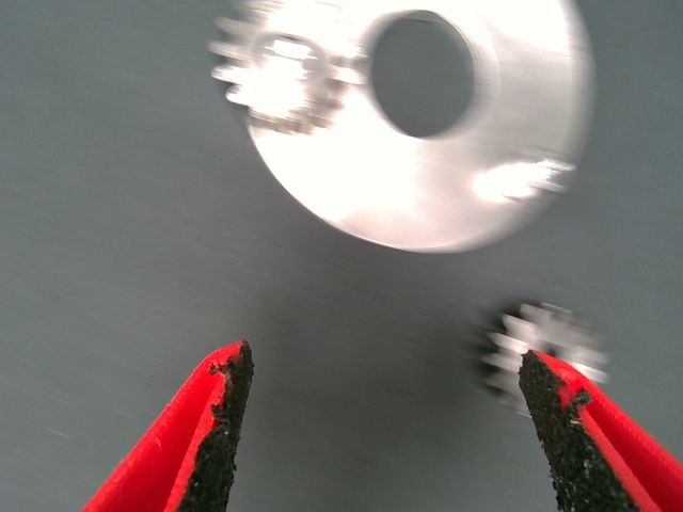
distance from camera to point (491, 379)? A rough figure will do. ~16 centimeters.
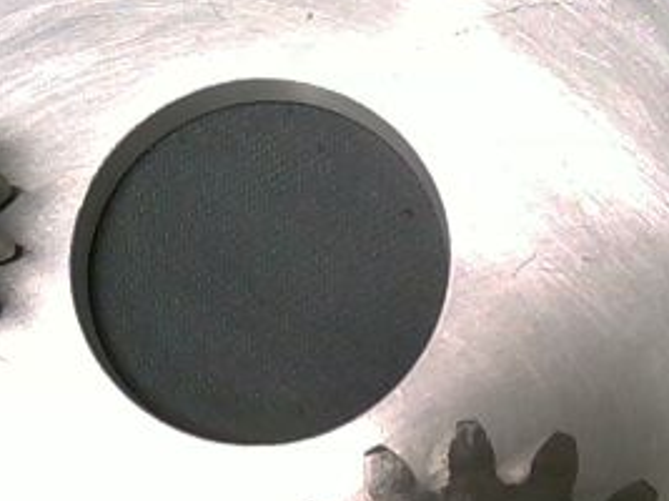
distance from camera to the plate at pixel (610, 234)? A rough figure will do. ~13 centimeters.
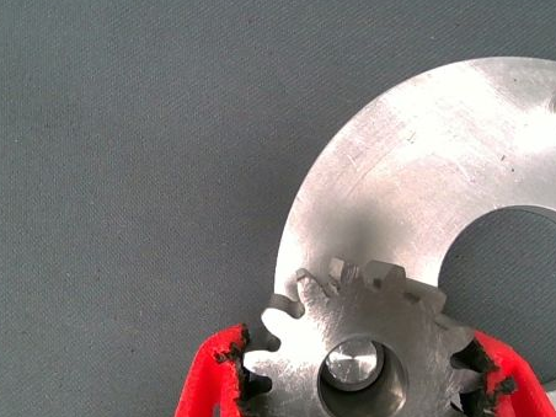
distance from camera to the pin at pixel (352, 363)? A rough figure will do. ~9 centimeters.
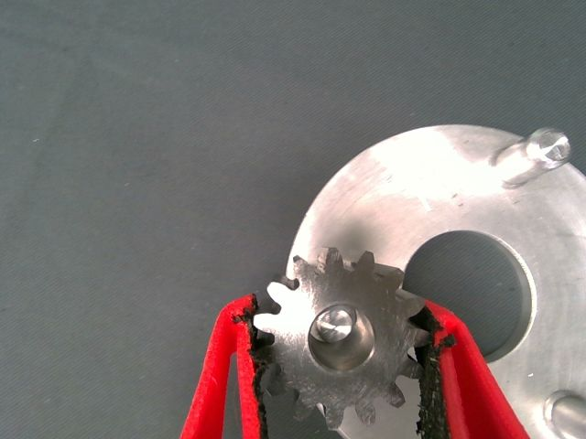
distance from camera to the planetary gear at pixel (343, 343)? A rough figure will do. ~8 centimeters.
